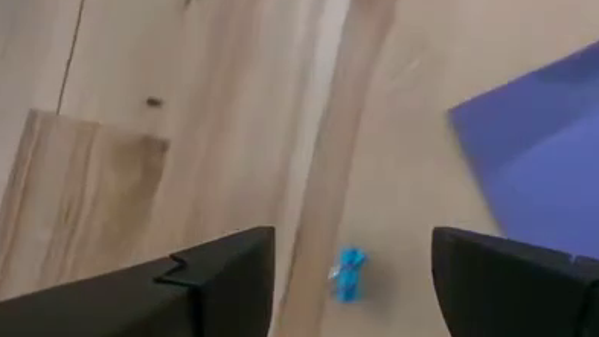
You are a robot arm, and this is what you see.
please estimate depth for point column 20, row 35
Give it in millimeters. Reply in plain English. The z-distance from the camera to point column 20, row 35 is 163 mm.
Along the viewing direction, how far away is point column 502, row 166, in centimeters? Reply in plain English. Point column 502, row 166 appears at a camera distance of 16.8 cm.
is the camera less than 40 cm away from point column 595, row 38 Yes.
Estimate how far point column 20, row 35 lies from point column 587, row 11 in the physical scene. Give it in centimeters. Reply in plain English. As the crow flies, point column 587, row 11 to point column 20, row 35 is 19.8 cm.
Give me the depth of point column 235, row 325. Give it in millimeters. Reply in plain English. Point column 235, row 325 is at a depth of 79 mm.
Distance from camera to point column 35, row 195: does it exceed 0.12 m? Yes.
